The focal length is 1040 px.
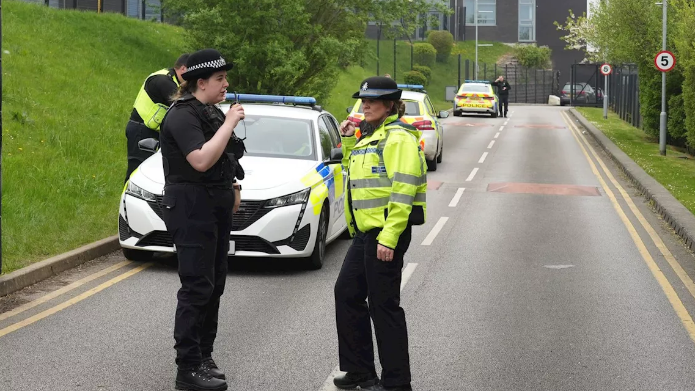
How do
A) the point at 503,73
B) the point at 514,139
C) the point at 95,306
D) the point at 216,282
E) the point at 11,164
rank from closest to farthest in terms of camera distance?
1. the point at 216,282
2. the point at 95,306
3. the point at 11,164
4. the point at 514,139
5. the point at 503,73

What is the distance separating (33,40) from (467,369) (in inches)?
795

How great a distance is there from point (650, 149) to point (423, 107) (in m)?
8.56

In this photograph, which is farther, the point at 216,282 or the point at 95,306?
the point at 95,306

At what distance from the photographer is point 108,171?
1565cm

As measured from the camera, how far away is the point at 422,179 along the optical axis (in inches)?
235

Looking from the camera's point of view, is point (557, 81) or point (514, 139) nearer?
point (514, 139)

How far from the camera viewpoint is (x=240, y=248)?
32.2 ft

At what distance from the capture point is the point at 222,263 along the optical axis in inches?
247

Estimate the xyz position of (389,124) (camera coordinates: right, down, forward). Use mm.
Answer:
(244, -409, 6008)

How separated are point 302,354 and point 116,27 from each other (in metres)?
24.8

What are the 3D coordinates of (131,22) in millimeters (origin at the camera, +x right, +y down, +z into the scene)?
(-6707, -5368, 32266)

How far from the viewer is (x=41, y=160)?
15.5 metres

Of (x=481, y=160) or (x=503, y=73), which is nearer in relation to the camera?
(x=481, y=160)

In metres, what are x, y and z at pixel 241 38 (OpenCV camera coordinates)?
(-2.43, -3.60, 23.84)

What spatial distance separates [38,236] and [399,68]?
2123 inches

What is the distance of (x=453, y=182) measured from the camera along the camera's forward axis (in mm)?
20187

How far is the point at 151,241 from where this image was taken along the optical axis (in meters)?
9.92

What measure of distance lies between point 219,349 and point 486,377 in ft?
6.11

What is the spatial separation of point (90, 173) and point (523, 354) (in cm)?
953

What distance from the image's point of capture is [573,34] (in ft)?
245

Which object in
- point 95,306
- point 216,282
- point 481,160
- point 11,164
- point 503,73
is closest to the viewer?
point 216,282

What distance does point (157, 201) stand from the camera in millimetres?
9819
